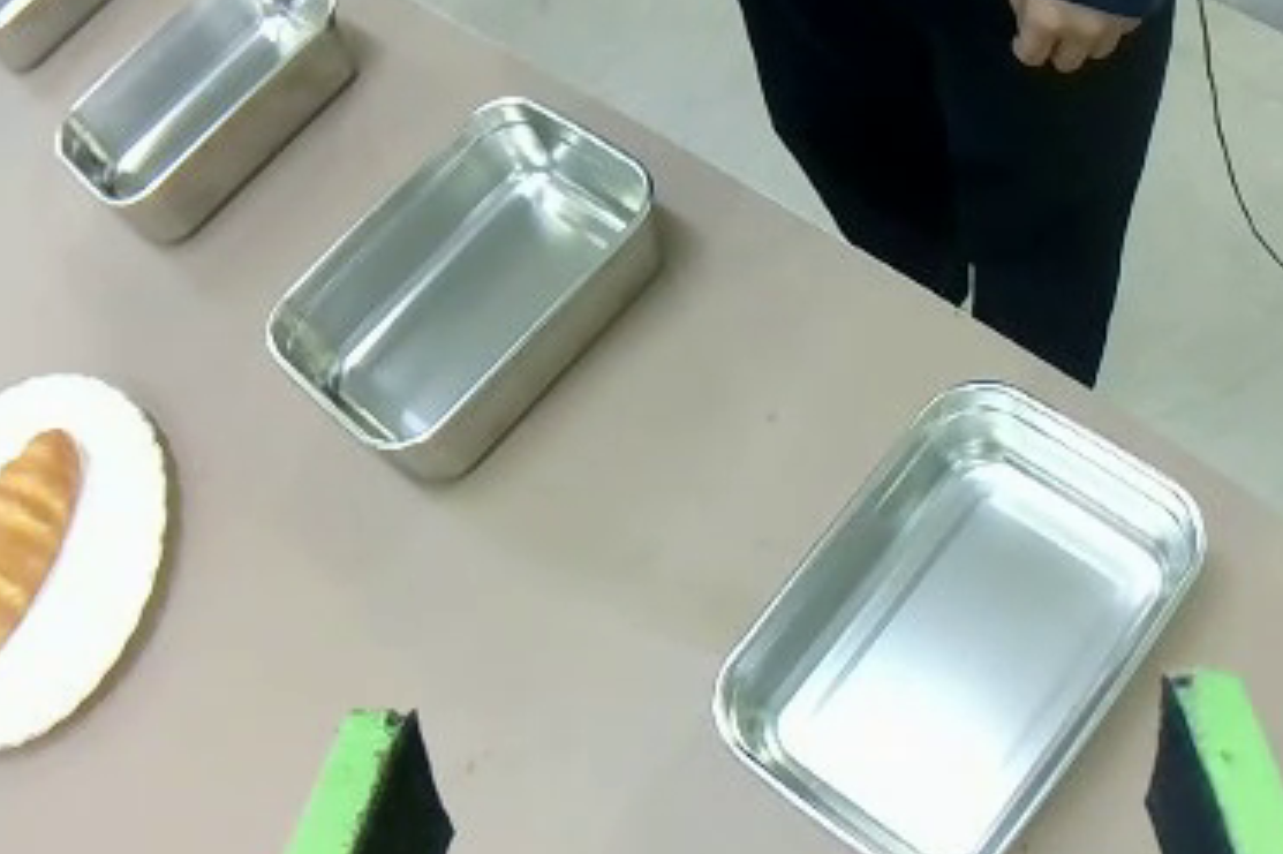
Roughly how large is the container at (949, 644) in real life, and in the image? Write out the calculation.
Real span ≈ 18.4 cm
Edges: (820, 817), (1102, 441)
Apparent span = √((1102 - 820)² + (817 - 441)²) = 470 px
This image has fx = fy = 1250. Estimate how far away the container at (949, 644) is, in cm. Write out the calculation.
Depth = focal length · real span / apparent span = 1250 · 18.4 / 470 = 48.9 cm
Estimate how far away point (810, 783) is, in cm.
48.6
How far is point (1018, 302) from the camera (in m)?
1.15
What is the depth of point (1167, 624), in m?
0.50
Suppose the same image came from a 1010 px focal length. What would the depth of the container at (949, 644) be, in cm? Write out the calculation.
Depth = focal length · real span / apparent span = 1010 · 18.4 / 470 = 39.5 cm
